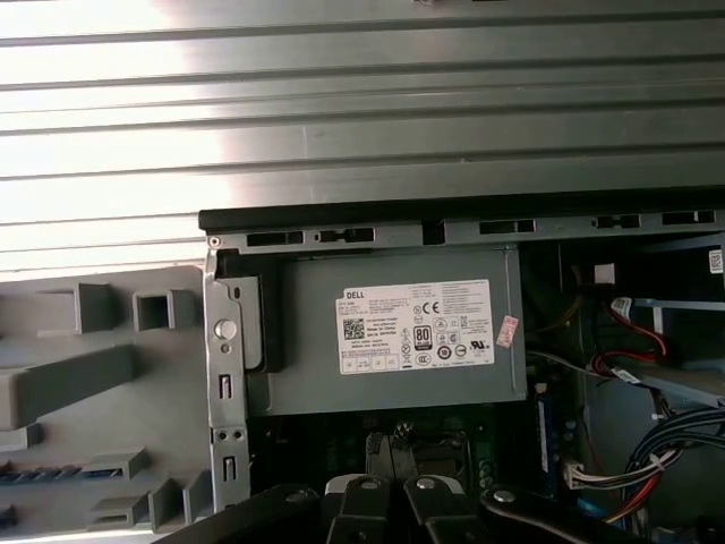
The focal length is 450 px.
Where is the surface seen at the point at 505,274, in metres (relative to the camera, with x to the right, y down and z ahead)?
(0.073, -0.002, 0.225)

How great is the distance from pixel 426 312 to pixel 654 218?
12.1 centimetres

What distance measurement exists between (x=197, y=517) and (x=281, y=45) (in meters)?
0.39

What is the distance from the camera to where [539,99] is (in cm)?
38.7

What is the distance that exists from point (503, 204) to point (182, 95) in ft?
0.99

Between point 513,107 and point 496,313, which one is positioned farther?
point 513,107

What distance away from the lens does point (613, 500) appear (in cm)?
33.2

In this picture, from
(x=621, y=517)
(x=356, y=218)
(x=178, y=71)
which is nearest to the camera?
(x=356, y=218)

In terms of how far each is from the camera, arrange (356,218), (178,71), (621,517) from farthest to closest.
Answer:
1. (178,71)
2. (621,517)
3. (356,218)

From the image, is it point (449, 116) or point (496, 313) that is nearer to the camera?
point (496, 313)

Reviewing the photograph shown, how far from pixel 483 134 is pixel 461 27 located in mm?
96

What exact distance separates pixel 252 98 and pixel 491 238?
266 mm

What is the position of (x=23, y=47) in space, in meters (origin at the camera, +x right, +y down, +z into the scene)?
(-0.291, -0.199, 0.383)

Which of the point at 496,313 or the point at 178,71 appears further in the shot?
the point at 178,71

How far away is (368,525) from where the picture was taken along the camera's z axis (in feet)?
0.28

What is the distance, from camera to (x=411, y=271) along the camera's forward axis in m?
0.22

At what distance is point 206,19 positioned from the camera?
0.39 metres

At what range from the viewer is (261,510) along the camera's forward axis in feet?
0.30

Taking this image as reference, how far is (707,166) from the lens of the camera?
1.268ft

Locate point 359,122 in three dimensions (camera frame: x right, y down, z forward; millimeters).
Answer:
(-1, -133, 385)

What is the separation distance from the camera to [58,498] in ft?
1.20

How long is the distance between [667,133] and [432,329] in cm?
32.2

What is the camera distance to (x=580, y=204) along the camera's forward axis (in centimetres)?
21.6
